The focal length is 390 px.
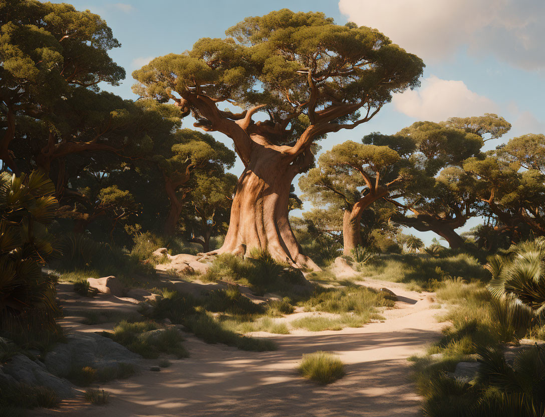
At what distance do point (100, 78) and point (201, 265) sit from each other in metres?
10.5

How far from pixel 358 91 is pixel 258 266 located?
10199mm

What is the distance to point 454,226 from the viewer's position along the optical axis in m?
30.6

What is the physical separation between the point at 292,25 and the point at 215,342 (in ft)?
51.8

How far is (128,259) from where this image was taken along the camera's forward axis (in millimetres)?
14242

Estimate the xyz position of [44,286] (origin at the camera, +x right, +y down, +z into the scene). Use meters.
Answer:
(-3.53, 1.21, 6.13)

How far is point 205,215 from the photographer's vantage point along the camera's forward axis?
27.7 m

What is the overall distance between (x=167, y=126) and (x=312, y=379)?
15.8 metres

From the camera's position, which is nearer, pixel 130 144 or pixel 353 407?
pixel 353 407

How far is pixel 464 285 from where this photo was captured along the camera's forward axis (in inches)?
535

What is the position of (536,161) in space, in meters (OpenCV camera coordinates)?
(20.47, -3.67, 30.59)

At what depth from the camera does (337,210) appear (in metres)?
31.6

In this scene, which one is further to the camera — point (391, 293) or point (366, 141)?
point (366, 141)

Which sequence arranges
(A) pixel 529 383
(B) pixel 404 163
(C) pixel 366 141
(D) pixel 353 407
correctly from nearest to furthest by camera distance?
(A) pixel 529 383
(D) pixel 353 407
(B) pixel 404 163
(C) pixel 366 141

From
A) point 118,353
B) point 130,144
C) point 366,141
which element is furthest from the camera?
point 366,141

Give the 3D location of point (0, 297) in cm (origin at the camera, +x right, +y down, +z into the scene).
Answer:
(-386, 127, 561)

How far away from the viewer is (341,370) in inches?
236

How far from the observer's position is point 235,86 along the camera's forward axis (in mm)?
18969

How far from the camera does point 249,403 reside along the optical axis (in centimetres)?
504

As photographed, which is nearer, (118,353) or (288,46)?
(118,353)

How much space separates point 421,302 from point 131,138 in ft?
46.5

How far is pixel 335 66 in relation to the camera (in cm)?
1850

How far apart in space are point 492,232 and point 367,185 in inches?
425
